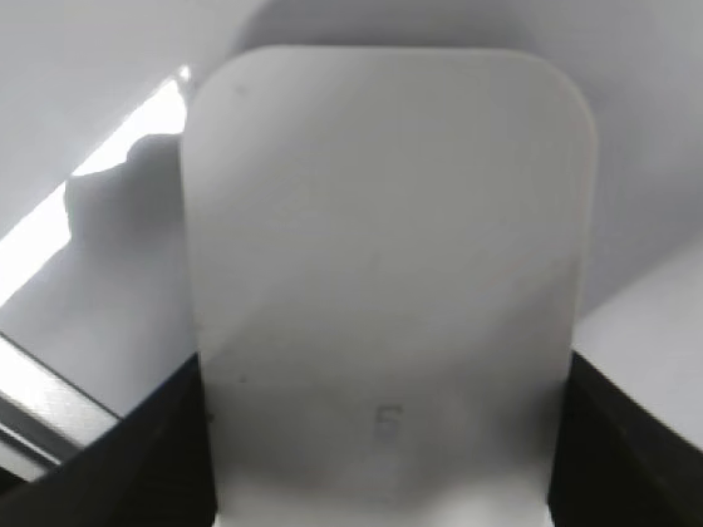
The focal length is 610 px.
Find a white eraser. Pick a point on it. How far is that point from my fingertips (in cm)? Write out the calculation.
Where the fingertips would meet: pixel (382, 388), depth ~ 12.1 cm
White eraser: pixel (386, 259), depth ~ 9.2 cm
Forward = object depth - fingertip depth = 9.2 - 12.1 = -2.9 cm
Right of the fingertips ~ 0.1 cm
Down from the fingertips ~ -2.6 cm
Total distance = sqrt(forward**2 + right**2 + down**2) = sqrt((-2.9)**2 + 0.1**2 + (-2.6)**2) = 3.9 cm
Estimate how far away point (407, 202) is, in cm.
9.0
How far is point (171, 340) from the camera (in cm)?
14.2
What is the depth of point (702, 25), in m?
0.128
